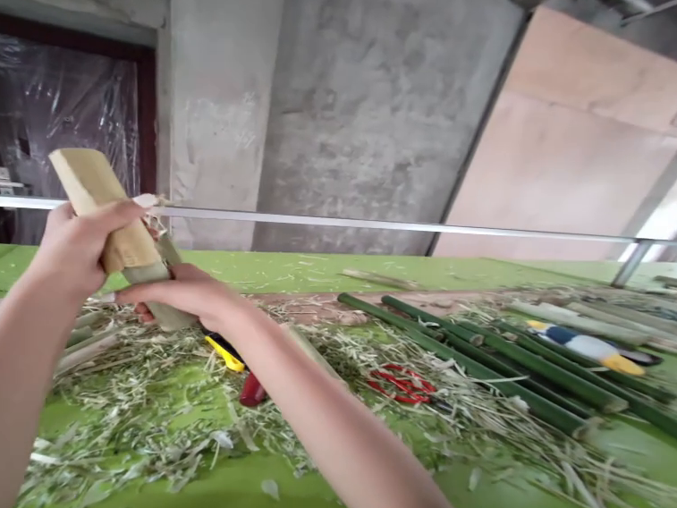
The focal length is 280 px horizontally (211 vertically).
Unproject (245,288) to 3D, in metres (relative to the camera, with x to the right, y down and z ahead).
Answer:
(-0.255, 0.125, 0.751)

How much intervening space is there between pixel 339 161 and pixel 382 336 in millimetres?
2258

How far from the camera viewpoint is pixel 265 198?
2195mm

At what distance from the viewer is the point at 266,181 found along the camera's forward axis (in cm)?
212.1

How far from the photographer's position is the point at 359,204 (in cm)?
285.0

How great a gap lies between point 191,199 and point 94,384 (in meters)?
1.45

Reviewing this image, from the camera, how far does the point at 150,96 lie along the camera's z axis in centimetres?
156.9

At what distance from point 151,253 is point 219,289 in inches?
2.69

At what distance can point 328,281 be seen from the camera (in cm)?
97.0

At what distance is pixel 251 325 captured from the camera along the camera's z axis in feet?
0.67

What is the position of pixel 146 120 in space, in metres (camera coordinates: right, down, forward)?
(-1.159, -1.100, 1.600)

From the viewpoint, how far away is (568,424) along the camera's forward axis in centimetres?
40.2

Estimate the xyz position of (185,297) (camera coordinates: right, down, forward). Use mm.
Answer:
(-119, 45, 200)

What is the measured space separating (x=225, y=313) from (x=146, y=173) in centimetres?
192.1

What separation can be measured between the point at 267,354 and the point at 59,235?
18.9 cm

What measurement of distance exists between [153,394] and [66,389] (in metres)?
0.10

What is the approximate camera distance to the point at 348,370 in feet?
1.41

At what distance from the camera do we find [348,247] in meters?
3.00
